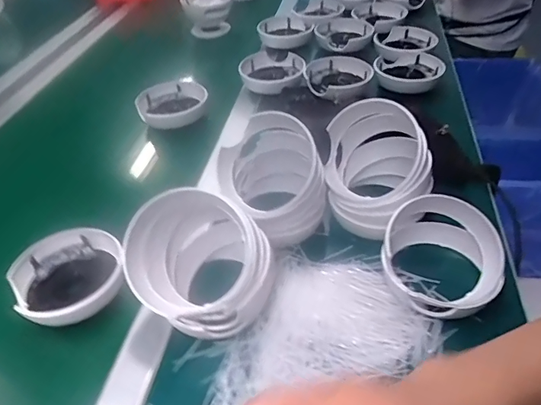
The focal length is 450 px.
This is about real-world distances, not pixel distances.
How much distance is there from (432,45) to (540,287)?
0.728 metres

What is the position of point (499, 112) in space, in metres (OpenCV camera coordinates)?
(0.605, -0.239, 1.181)

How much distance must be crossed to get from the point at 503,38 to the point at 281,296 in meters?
1.147

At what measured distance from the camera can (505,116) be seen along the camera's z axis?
119.3 centimetres

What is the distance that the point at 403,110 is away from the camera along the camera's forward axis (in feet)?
1.622

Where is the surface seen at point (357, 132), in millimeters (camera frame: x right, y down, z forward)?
(110, -88, 565)

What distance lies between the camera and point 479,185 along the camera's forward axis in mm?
586

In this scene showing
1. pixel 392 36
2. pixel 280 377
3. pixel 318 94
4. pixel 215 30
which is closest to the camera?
pixel 280 377

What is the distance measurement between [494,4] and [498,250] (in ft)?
3.066

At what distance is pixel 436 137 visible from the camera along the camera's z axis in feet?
1.872

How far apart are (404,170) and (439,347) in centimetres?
23.7

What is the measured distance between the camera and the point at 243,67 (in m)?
0.831

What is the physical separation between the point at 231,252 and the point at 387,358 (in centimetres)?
20.5

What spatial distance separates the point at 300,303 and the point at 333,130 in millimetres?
233

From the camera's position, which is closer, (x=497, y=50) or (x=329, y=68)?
(x=329, y=68)

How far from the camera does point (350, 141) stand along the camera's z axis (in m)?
0.583

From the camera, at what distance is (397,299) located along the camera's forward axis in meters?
0.459

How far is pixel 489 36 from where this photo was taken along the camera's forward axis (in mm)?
1240

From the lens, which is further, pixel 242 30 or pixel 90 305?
pixel 242 30

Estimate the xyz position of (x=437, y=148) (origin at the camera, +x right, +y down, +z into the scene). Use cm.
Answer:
(21.5, -6.9, 57.6)

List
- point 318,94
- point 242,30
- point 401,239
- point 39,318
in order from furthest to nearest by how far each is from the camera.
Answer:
point 242,30, point 318,94, point 401,239, point 39,318

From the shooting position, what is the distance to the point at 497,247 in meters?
0.459

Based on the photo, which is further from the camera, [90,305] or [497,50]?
[497,50]
